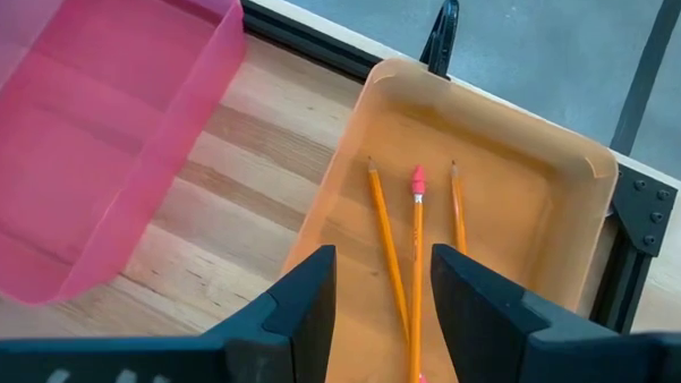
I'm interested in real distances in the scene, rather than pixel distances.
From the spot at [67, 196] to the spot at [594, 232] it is 40 cm.
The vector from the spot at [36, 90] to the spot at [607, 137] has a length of 126 cm.
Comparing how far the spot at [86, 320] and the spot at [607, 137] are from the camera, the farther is the spot at [607, 137].
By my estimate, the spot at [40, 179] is 31 cm from the camera.
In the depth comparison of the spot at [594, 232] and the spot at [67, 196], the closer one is the spot at [594, 232].
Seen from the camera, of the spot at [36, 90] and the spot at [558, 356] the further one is the spot at [36, 90].
